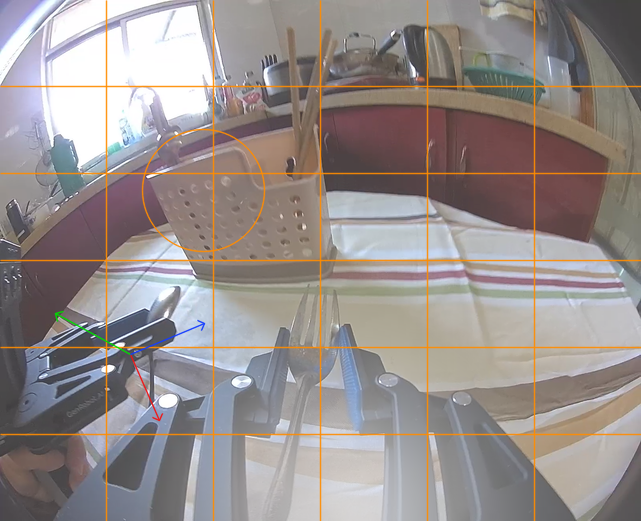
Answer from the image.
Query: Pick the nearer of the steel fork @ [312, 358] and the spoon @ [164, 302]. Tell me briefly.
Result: The steel fork is closer to the camera.
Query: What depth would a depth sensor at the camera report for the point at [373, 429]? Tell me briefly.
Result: It's 6.5 cm away.
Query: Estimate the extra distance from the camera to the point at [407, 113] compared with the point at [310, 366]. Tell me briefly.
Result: Around 33.9 cm deeper.
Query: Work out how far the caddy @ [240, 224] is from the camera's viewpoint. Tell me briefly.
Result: 22.6 cm, roughly.
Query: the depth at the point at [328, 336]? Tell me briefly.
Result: Its depth is about 11.7 cm.
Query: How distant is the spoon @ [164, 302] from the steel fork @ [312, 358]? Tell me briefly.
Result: Just about 13.3 cm.
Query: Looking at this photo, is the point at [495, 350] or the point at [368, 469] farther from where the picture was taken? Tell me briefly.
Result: The point at [495, 350], by depth.
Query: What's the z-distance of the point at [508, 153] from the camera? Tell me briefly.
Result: 33.5 cm or so.
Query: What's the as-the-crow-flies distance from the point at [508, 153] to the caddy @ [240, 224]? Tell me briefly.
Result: Best guess: 52.0 cm.
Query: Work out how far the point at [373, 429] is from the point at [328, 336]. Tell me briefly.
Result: They're about 5.6 cm apart.
